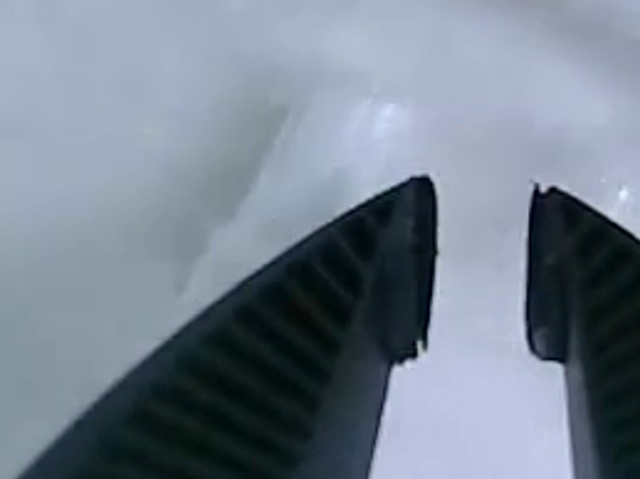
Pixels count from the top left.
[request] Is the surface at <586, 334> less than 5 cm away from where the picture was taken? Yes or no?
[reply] No.
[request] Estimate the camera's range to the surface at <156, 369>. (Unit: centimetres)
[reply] 11.0 cm.
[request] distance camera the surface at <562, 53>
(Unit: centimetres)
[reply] 19.3 cm.
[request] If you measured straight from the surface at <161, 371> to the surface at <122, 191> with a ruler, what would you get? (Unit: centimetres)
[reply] 9.2 cm.
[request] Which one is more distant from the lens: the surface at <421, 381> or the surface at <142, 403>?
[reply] The surface at <421, 381>.
